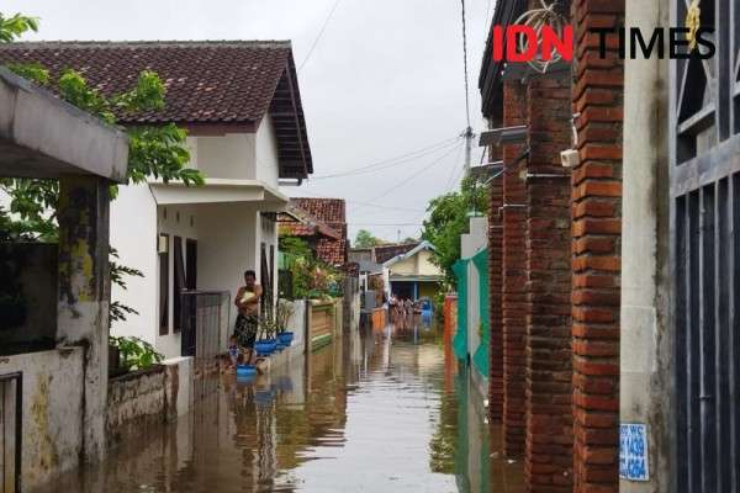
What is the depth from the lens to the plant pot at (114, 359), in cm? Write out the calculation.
Edges: (113, 344), (112, 374)
Physical size parallel to the image plane ≈ 30.1 cm
Apparent size = √((113 - 112)² + (374 - 344)²) = 30 px
Focal length ≈ 1000 px
Distance = focal length · physical size / apparent size = 1000 · 30.1 / 30 = 1003.3 cm
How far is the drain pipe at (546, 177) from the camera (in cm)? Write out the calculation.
Edges: (522, 176), (569, 176)
Physical size parallel to the image plane ≈ 38.1 cm
Apparent size = 569 - 522 = 47 px
Distance = focal length · physical size / apparent size = 1000 · 38.1 / 47 = 810.6 cm
